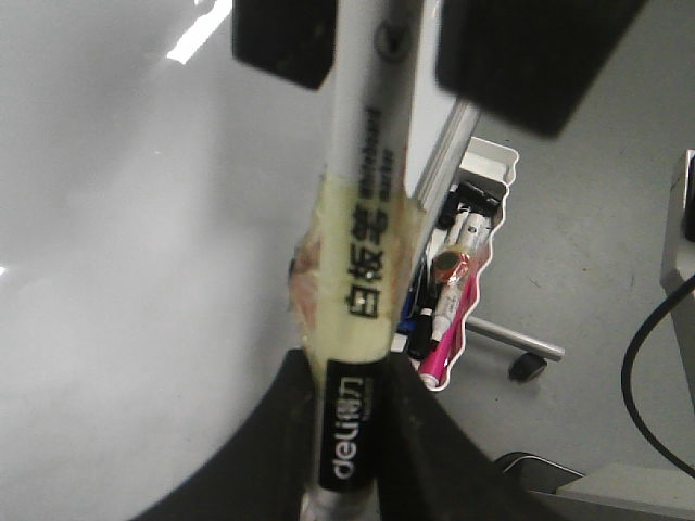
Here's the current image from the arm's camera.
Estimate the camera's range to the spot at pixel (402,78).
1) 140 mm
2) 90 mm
2)
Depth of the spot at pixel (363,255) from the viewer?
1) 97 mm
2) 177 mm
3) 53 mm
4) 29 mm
1)
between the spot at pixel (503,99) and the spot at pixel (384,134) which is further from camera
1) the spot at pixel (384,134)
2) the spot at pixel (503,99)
2)
